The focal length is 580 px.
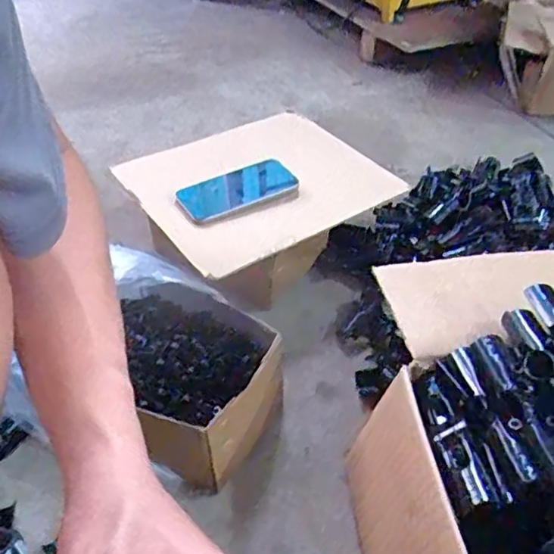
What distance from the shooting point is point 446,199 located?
0.843 m

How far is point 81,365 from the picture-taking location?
312mm

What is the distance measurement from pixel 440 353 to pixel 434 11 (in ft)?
3.609

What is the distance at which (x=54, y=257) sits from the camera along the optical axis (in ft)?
1.125

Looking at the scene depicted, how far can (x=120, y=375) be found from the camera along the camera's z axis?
0.322 m

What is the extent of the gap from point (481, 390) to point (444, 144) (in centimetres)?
68.9

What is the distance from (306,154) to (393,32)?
634mm

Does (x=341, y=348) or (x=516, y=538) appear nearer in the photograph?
(x=516, y=538)

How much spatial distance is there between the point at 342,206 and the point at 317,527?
1.214 ft

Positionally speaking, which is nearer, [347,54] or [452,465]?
[452,465]

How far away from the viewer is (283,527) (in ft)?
1.777

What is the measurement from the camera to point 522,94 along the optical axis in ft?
3.942

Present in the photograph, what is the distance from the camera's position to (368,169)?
741 millimetres

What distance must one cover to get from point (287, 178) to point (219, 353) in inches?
10.11

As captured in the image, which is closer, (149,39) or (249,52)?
(249,52)

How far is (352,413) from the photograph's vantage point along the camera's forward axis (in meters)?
0.628

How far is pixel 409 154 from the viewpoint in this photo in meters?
1.031

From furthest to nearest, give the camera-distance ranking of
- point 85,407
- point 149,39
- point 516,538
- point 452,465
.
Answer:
point 149,39 > point 452,465 > point 516,538 > point 85,407

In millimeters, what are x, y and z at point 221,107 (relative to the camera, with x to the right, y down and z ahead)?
(-115, -351, 1200)

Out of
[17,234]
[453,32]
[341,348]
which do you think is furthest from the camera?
[453,32]

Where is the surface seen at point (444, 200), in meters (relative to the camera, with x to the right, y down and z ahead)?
(0.243, -0.110, 0.844)

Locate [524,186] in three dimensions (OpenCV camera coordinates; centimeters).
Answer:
(36.0, -13.1, 84.5)

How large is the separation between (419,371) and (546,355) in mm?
98
